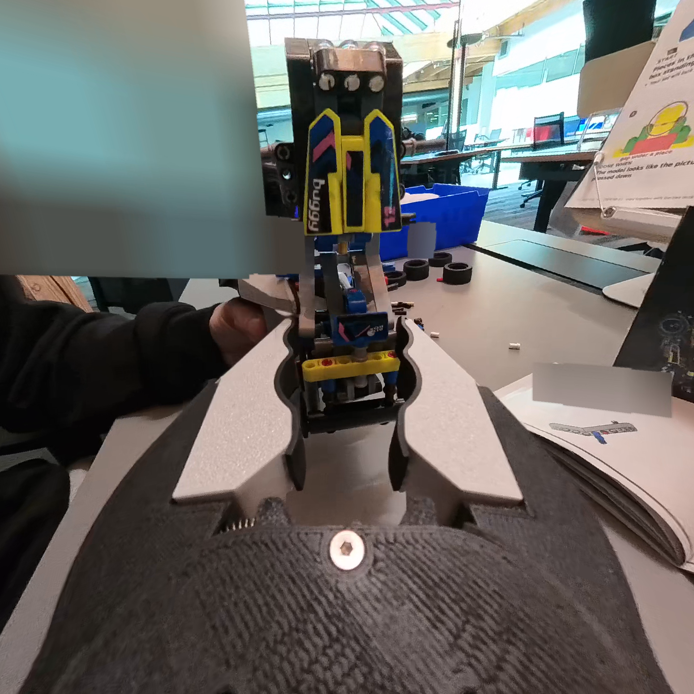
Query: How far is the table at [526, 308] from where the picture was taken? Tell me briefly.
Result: The distance between the lens and the table at [526, 308] is 14.7 inches.
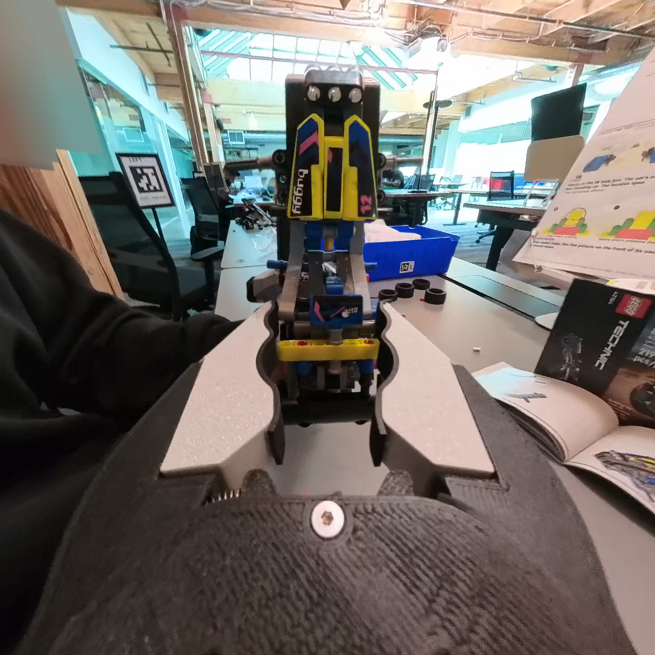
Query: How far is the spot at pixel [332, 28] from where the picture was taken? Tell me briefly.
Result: The distance between the lens and the spot at pixel [332, 28] is 164.3 inches.
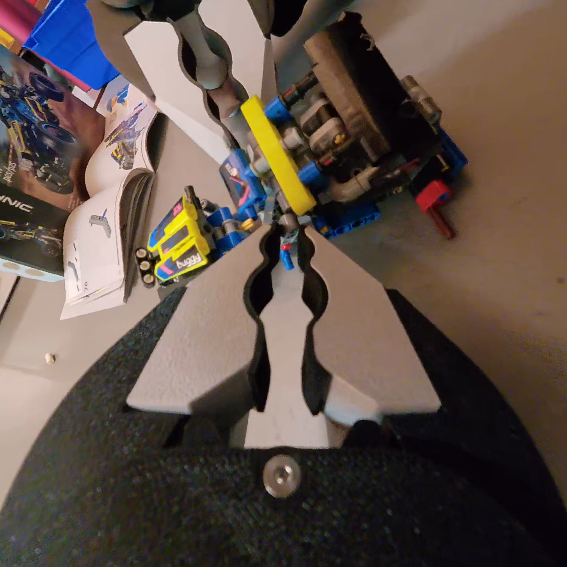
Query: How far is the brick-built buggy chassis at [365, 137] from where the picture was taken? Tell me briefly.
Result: The distance between the lens and the brick-built buggy chassis at [365, 137] is 4.4 inches.
